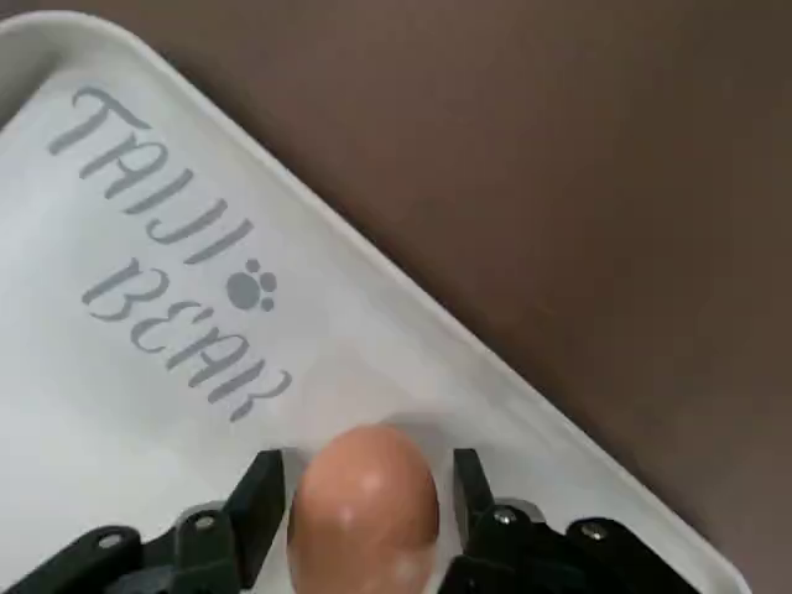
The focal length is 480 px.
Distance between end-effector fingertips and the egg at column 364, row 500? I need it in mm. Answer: It's 30 millimeters.
